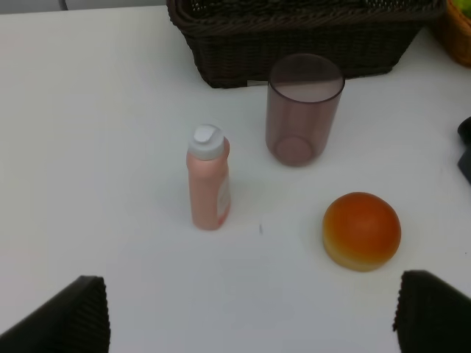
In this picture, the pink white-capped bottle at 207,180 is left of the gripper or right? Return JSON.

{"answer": "left"}

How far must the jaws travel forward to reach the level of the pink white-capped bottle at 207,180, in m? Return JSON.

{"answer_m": 0.221}

